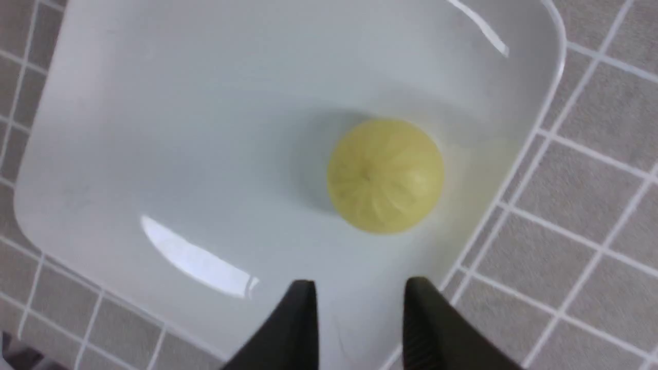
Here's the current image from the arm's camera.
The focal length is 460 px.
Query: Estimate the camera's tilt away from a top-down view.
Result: About 18 degrees
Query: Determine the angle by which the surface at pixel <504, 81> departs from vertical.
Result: About 62 degrees
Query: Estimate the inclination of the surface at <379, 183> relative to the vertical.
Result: About 88 degrees
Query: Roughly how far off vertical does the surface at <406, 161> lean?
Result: About 61 degrees
